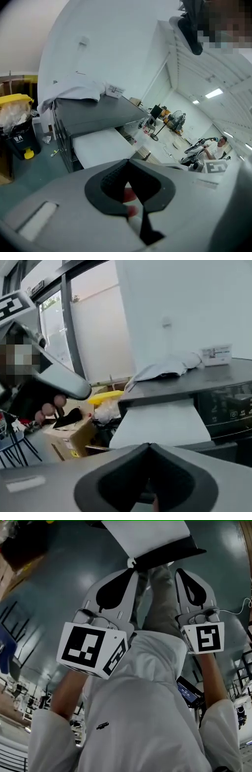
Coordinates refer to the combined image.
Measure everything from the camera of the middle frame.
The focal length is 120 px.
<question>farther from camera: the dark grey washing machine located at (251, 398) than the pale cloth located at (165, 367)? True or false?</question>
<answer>false</answer>
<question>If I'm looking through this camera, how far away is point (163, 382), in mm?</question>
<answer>about 378 millimetres</answer>
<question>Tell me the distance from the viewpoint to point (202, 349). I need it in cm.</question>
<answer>about 42.6 centimetres</answer>
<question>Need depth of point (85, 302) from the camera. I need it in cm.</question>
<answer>about 145.2 centimetres</answer>
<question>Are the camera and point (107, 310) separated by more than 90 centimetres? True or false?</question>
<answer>true</answer>
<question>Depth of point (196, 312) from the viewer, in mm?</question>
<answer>about 806 millimetres</answer>
